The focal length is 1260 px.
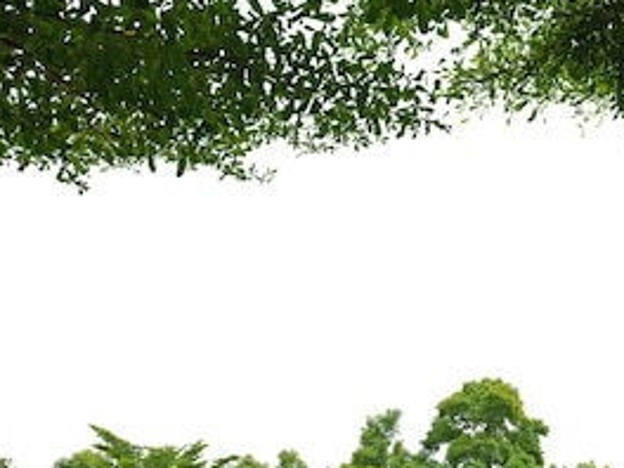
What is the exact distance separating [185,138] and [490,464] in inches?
950

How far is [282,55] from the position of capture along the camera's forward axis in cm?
586

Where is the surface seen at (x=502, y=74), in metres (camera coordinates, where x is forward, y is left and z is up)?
(8.14, -1.24, 1.04)

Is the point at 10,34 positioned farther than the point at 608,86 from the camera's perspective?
No

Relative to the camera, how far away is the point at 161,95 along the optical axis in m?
4.32

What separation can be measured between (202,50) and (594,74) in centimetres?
281

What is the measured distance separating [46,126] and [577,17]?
3.03 m

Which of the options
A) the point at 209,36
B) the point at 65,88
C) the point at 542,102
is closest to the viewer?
the point at 209,36

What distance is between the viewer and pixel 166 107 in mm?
4405

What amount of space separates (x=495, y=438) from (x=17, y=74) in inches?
1036

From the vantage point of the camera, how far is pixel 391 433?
3231 cm

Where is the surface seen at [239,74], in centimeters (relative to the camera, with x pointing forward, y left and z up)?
(509, 29, 64)

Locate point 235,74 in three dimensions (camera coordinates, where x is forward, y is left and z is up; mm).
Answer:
(5110, 305, 642)

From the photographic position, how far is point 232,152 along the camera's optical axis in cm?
840

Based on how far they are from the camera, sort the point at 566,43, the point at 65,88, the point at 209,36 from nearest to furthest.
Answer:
the point at 209,36
the point at 65,88
the point at 566,43

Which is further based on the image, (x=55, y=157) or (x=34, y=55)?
(x=55, y=157)

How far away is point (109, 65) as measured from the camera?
4.35 m

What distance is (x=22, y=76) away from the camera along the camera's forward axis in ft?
17.7

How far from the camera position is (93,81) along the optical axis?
451 centimetres

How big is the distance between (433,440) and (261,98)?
26556 millimetres

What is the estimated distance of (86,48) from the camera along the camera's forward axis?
455 cm

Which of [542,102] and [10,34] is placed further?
[542,102]

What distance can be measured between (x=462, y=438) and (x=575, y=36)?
24773 mm
